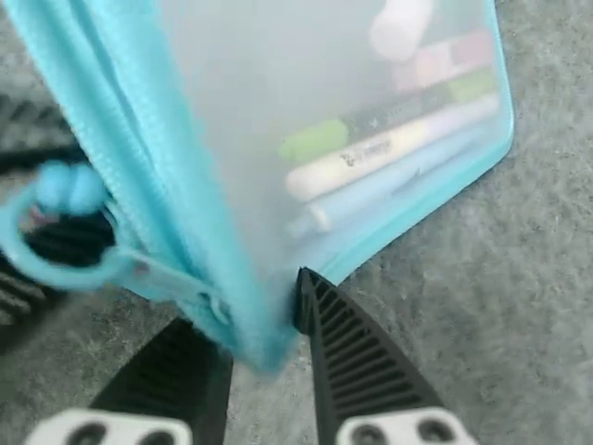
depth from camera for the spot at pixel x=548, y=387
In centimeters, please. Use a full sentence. From where the picture was taken, the spot at pixel x=548, y=387 is about 20.8 centimeters away.
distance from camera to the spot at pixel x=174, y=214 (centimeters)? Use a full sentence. The range from the camera to the spot at pixel x=174, y=214 is 8.8 centimeters.
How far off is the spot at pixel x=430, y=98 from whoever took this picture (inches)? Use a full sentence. The estimated depth of the spot at pixel x=430, y=98 from the camera is 7.4 inches.
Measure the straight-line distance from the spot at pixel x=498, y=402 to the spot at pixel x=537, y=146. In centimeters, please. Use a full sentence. The spot at pixel x=498, y=402 and the spot at pixel x=537, y=146 sit about 13.4 centimeters from each other.
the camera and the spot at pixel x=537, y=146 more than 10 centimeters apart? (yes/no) Yes
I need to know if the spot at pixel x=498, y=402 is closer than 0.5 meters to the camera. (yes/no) Yes
